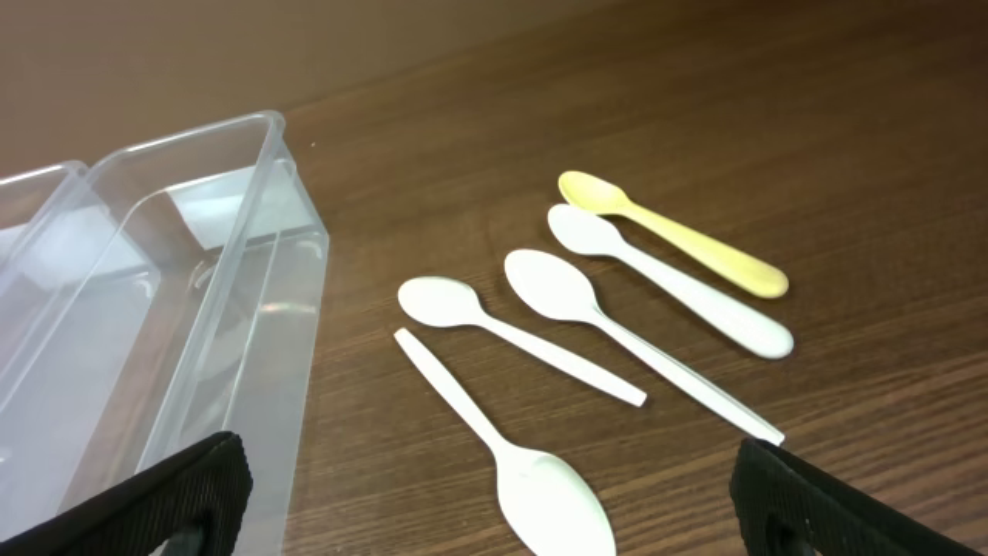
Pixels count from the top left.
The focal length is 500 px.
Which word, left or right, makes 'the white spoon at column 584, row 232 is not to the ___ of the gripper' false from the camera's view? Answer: right
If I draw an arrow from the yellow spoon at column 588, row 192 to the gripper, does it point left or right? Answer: left
